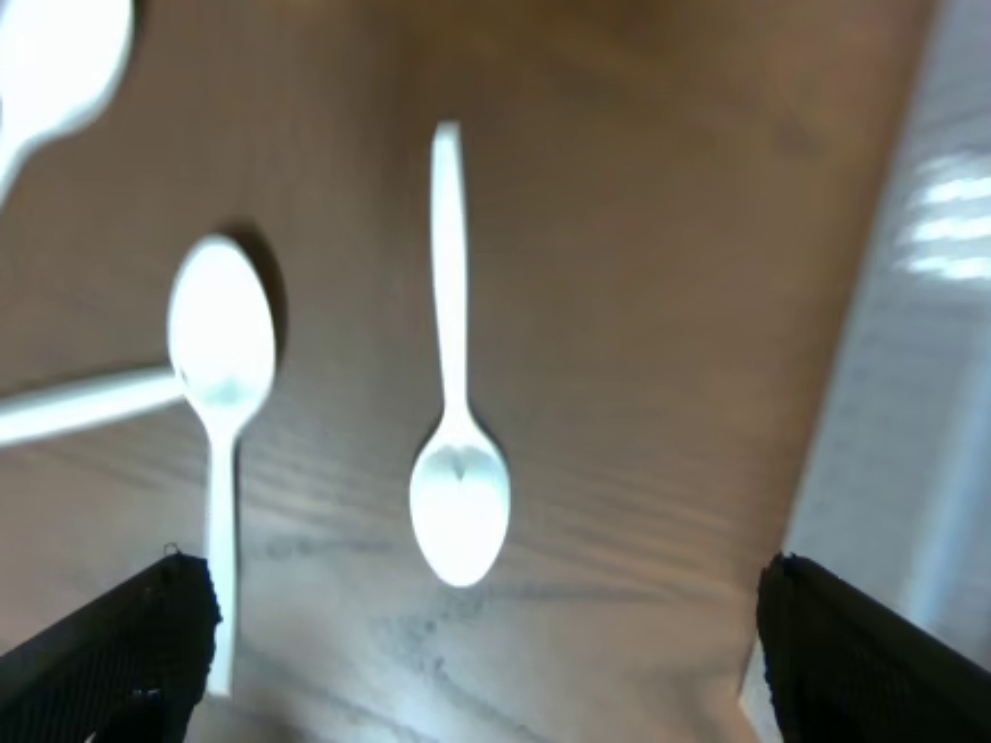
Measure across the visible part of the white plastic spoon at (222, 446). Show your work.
True span ≈ 17.1 cm
Edges: (222, 238), (222, 693)
Span in pixels = 693 − 238 = 455 px
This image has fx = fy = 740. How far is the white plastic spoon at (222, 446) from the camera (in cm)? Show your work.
Distance from the camera = focal length × true span / span in pixels = 740 × 17.1 / 455 = 27.8 cm
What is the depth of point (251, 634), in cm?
27.7
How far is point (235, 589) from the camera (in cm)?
27.4
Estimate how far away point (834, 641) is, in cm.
7.5
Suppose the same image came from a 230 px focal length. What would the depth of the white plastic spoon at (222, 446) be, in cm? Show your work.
Distance from the camera = focal length × true span / span in pixels = 230 × 17.1 / 455 = 8.6 cm
